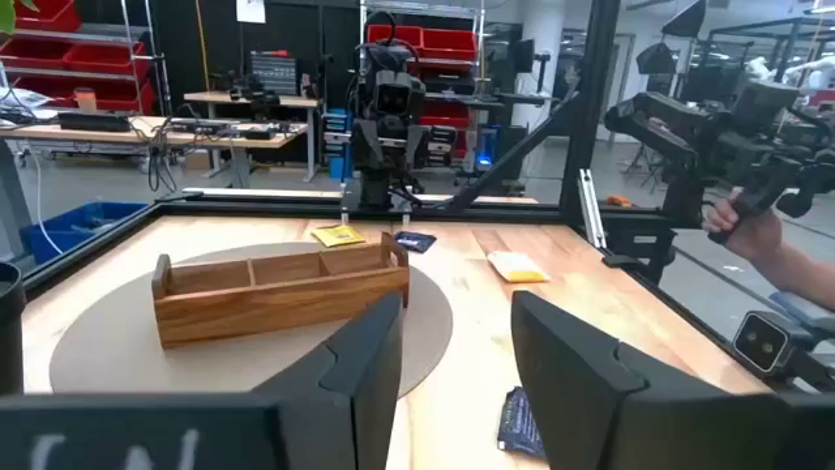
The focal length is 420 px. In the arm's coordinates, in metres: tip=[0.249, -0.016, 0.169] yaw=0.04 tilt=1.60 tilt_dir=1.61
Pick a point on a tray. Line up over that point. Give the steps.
Tray: pixel (274, 294)
Where the gripper would land: below the picture
Offset right in the picture: about -0.142 m
Offset up in the picture: about 0.268 m
Picture right, in the arm's axes = (cos(yaw), sin(yaw)) = (cos(0.04), sin(0.04)) = (0.999, 0.040)
Picture up, in the arm's axes = (-sin(yaw), cos(yaw)) = (-0.040, 0.999)
Move = offset right * picture right + offset up * picture up = -0.142 * (0.999, 0.040) + 0.268 * (-0.040, 0.999) = (-0.153, 0.262) m
Goal = tip + move = (0.249, -0.016) + (-0.153, 0.262) = (0.096, 0.246) m
Distance to move = sqrt((-0.153)^2 + 0.262^2) = 0.303 m
Lined up before moving (within 0.02 m)? 0.303 >= 0.02, so no
